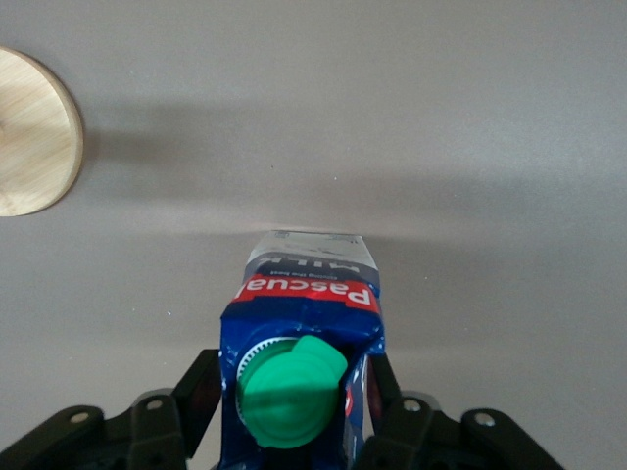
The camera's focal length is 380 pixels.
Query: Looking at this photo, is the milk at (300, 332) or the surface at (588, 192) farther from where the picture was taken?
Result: The surface at (588, 192)
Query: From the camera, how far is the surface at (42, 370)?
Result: ~31.5cm
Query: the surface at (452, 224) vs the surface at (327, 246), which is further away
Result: The surface at (452, 224)
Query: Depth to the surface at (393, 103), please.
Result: ~27.9cm
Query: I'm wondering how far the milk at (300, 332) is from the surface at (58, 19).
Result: ~29.8cm
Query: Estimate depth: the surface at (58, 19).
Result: ~26.8cm
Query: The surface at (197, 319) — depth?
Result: ~30.8cm
